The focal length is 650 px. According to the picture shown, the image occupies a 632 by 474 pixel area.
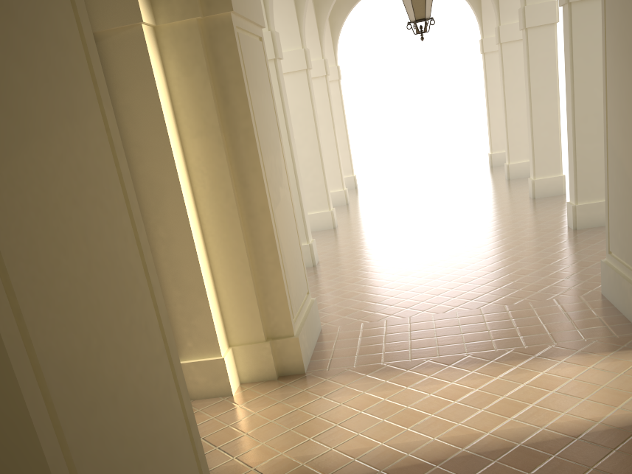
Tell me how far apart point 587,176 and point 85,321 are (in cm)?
1019

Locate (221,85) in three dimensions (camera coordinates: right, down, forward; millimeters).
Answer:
(-885, -1402, 6471)

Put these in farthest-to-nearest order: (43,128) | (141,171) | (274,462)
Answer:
(141,171) → (274,462) → (43,128)

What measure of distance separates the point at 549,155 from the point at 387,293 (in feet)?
24.1

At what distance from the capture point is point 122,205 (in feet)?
11.0

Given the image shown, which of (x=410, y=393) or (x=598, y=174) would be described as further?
(x=598, y=174)

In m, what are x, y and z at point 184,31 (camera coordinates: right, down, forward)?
(-1.18, -1.83, 6.32)

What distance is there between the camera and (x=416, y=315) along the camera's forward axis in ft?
26.8

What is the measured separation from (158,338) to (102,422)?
2.57 feet

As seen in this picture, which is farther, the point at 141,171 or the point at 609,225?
the point at 609,225

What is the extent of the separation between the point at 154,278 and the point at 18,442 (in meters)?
1.38

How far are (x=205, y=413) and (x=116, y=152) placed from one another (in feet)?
11.9

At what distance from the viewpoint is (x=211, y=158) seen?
21.4 feet

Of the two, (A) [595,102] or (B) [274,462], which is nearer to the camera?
(B) [274,462]

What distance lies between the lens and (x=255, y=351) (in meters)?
6.82

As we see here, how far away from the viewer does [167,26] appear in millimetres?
6335

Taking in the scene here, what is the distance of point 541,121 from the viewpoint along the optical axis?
48.5 ft

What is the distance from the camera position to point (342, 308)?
29.8ft

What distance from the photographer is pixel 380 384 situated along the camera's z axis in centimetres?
625

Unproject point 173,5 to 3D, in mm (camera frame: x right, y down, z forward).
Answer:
(-1262, -2023, 6256)

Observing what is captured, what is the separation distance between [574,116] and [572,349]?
5952mm

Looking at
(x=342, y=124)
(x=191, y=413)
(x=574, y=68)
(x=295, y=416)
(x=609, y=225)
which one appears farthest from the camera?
(x=342, y=124)

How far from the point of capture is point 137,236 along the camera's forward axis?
3.47 metres
